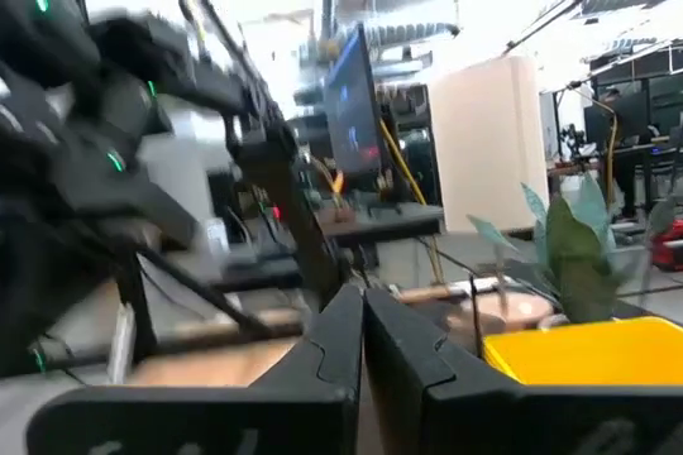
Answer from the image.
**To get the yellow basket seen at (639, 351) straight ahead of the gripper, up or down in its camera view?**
down

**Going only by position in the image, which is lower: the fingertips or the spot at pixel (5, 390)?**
the spot at pixel (5, 390)

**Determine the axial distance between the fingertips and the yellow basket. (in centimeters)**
20.2 cm

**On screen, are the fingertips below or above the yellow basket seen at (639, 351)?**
above

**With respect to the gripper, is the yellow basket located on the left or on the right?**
right

